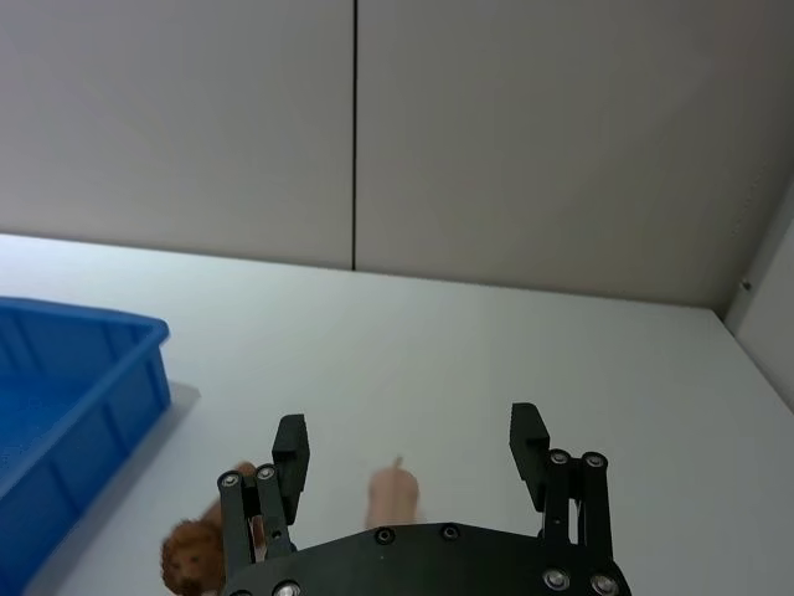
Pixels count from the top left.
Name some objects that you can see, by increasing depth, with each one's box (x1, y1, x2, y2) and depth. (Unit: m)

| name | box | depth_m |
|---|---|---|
| brown lion toy | [161, 462, 264, 596] | 0.219 |
| blue plastic bin | [0, 298, 170, 596] | 0.394 |

